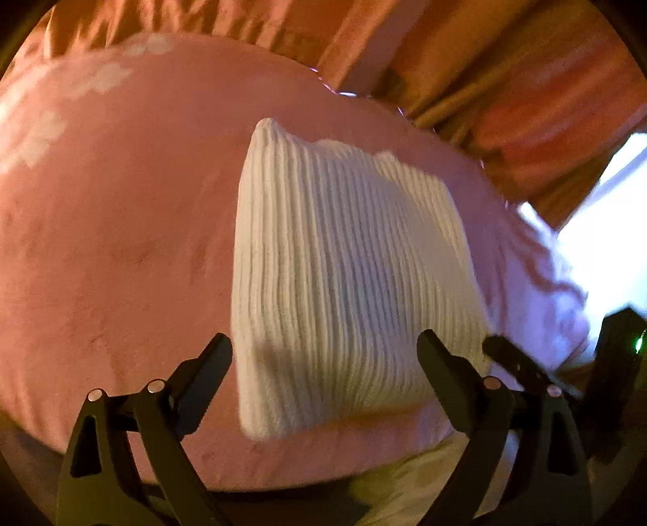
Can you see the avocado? no
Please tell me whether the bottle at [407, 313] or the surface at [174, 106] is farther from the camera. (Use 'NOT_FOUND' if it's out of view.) NOT_FOUND
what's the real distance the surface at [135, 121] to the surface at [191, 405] 29.9 cm
